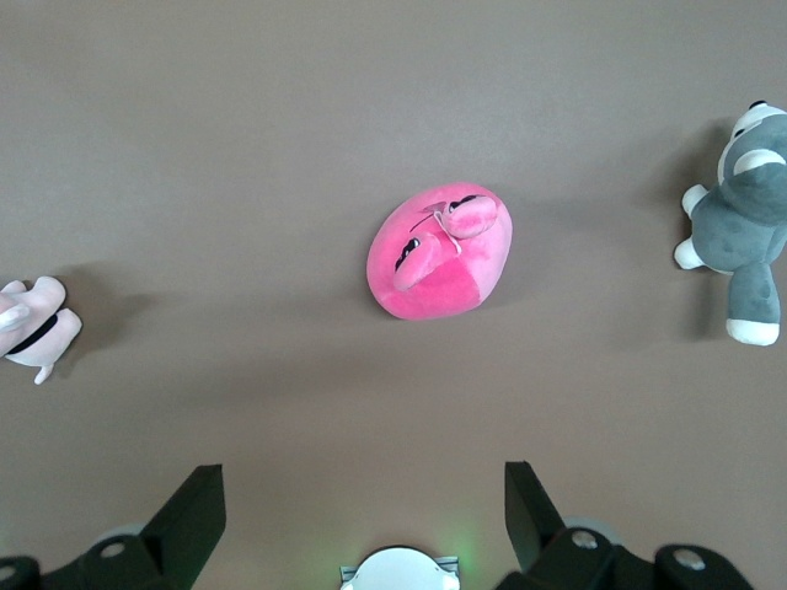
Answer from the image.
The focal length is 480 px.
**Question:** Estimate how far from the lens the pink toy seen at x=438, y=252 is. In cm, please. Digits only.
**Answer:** 48.1

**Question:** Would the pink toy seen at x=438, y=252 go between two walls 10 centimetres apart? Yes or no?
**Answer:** no

